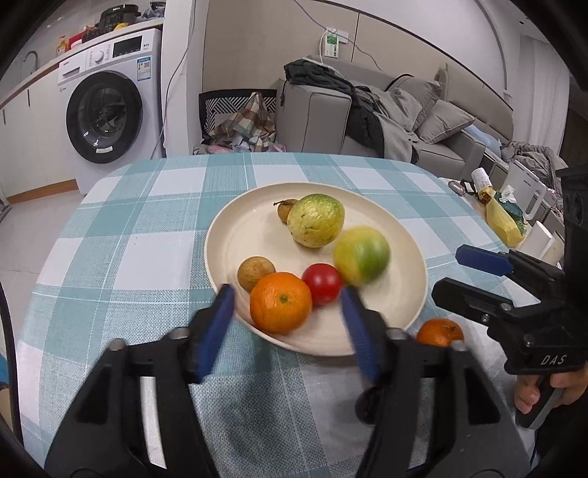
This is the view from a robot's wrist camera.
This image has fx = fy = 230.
Depth of the point at (330, 355) from the viewer? (in cm) Format: JSON
Answer:
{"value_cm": 11.3}
camera to the point at (189, 114) distance pls
(in cm) Format: JSON
Answer:
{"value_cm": 95.4}
Which one is farther, camera-wise: the point at (396, 194) or the point at (132, 118)? Format: JSON
Answer:
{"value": "point at (132, 118)"}
depth of the point at (363, 102)
(in cm) Format: JSON
Answer:
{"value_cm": 86.5}
